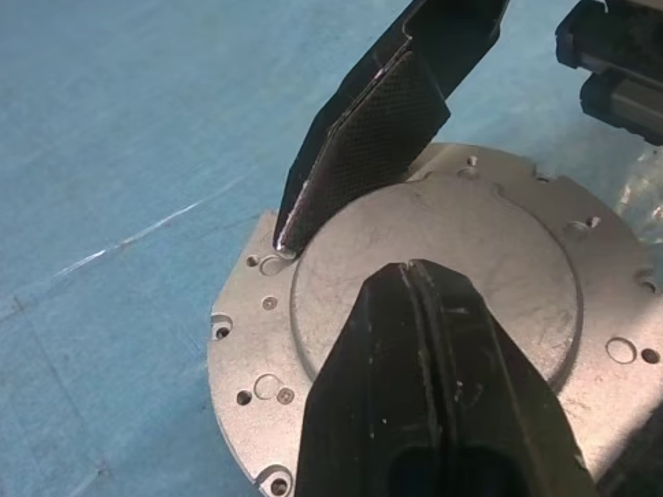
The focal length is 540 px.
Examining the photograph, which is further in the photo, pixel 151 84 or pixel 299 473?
pixel 151 84

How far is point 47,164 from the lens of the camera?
0.701 ft

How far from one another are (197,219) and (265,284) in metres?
0.075

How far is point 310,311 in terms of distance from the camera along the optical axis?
108 millimetres

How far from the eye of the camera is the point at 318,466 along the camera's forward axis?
0.059m

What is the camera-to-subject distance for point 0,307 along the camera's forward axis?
6.90 inches

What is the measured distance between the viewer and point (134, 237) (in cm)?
18.4

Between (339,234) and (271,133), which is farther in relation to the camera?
(271,133)

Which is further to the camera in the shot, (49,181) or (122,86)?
(122,86)

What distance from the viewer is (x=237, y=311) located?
11.7 cm

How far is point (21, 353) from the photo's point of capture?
0.163m

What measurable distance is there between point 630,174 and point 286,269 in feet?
0.386

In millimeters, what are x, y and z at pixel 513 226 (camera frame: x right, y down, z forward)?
(38, -4, 111)

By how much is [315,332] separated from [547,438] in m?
0.052

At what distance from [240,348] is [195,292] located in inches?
2.35

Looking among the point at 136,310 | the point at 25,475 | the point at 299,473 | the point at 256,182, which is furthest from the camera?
the point at 256,182

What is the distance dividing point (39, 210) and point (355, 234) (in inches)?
5.53

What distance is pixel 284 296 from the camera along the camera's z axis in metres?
0.115

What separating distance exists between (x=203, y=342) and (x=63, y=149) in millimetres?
116

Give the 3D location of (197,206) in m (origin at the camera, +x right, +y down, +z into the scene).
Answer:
(-0.046, -0.015, 0.188)

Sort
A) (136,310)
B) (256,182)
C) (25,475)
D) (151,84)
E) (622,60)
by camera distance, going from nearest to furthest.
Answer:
(622,60)
(25,475)
(136,310)
(256,182)
(151,84)

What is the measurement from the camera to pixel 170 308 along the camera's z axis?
164mm

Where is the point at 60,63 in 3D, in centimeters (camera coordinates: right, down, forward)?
(-12.9, -8.9, 25.7)
